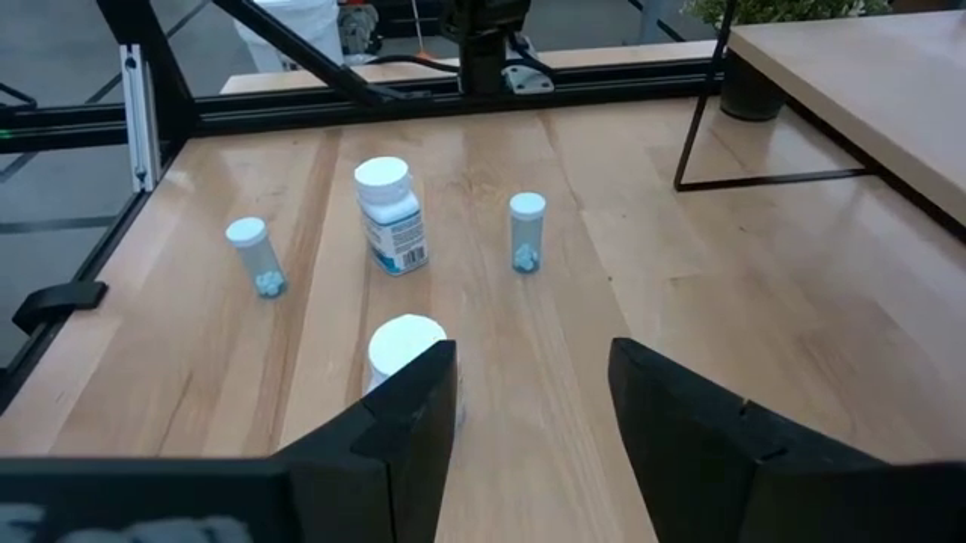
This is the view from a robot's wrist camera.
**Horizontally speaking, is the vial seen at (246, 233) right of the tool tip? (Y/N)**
N

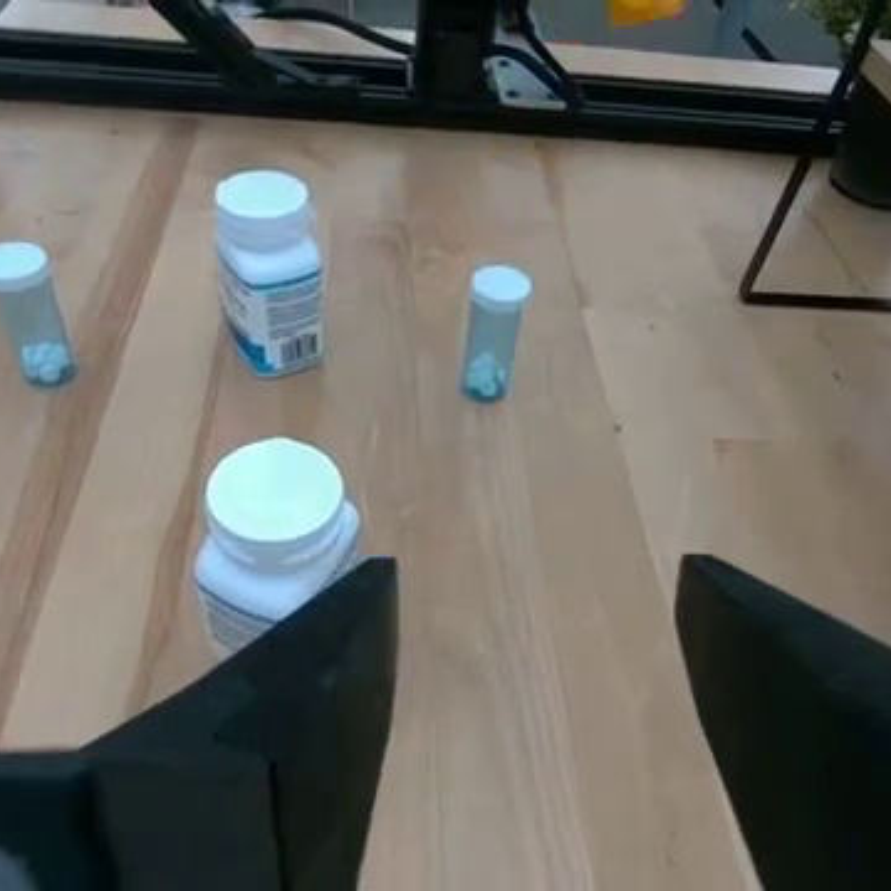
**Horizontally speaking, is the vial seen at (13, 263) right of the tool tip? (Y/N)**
N

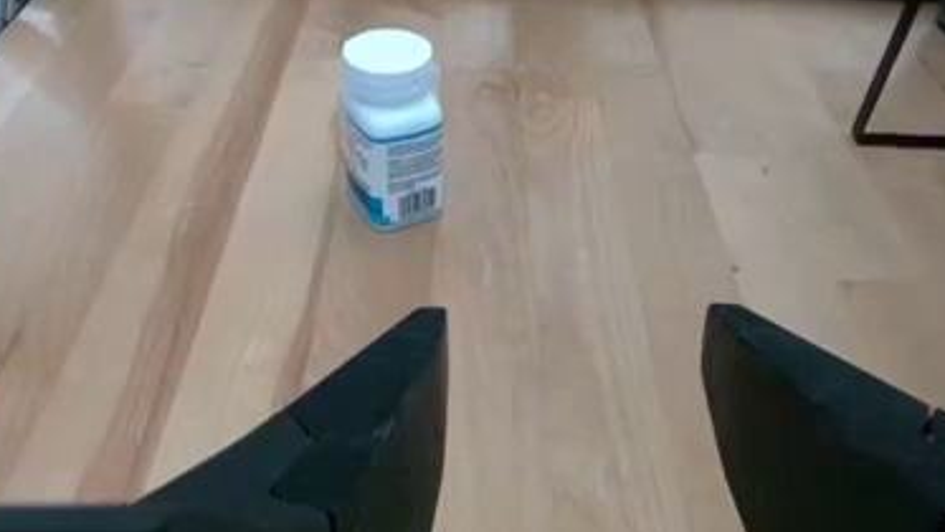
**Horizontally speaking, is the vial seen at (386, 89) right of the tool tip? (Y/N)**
N

